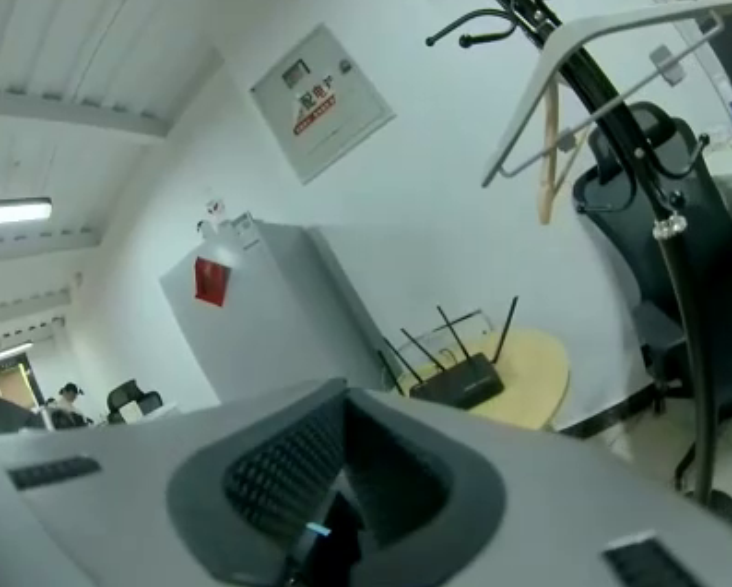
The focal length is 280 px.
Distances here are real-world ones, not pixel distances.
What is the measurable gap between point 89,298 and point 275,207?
3489mm

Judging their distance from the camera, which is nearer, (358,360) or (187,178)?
(358,360)

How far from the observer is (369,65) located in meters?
0.870

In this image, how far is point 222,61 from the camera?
1.252 metres

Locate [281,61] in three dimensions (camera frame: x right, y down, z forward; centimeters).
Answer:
(-38.1, -105.1, 95.5)

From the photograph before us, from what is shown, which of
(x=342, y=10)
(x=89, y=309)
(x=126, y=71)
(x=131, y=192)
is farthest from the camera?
(x=89, y=309)

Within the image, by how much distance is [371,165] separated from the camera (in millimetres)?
999

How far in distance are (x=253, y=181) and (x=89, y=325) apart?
150.02 inches

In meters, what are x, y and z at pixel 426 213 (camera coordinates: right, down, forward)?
(0.231, -0.293, 0.996)

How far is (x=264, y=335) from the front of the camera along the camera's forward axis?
0.938 meters

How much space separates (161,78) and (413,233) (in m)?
1.991

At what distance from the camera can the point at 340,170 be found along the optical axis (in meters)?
1.042

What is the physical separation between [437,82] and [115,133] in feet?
6.658

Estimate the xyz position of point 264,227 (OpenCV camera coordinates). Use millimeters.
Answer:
(-364, -228, 932)

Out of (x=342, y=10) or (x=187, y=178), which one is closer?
(x=342, y=10)

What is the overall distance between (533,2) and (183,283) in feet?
4.143

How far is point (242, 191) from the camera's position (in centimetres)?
140.9

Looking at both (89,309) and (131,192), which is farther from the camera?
(89,309)

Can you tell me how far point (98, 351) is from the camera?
9.767 ft

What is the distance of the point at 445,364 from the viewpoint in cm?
98.6

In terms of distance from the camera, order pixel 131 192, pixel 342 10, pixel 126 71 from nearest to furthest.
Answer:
pixel 342 10, pixel 126 71, pixel 131 192

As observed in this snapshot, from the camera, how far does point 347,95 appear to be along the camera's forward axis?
3.052 feet

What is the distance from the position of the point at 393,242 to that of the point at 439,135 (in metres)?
0.442
